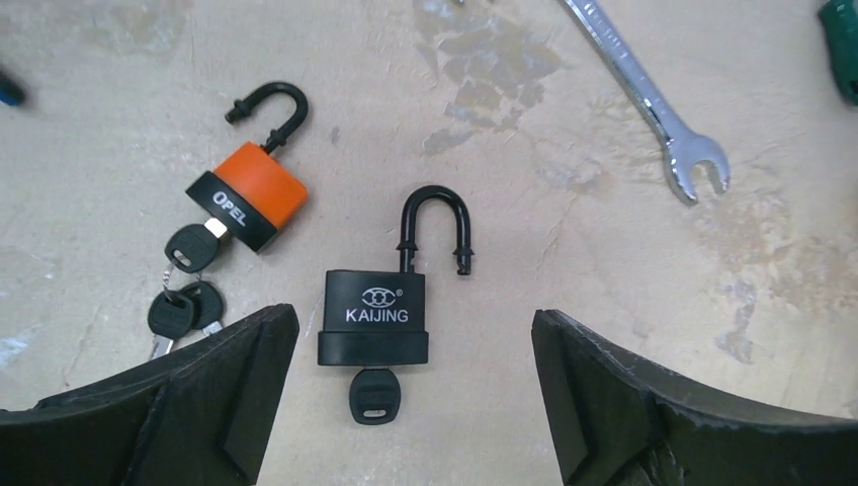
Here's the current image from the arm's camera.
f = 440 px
To place the orange OPEL padlock at the horizontal centre of the image, should we move it left or right? Answer: right
Is the black key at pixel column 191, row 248 too wide for a parallel gripper with a 5.8 cm stroke? True or false? Answer: false
In the wrist camera's frame, what's the left/right, up/down and forward/back translation from the orange OPEL padlock at pixel column 251, row 194 to the black key at pixel column 191, row 248? Answer: left: 3 cm, then down: 3 cm, then back: 0 cm
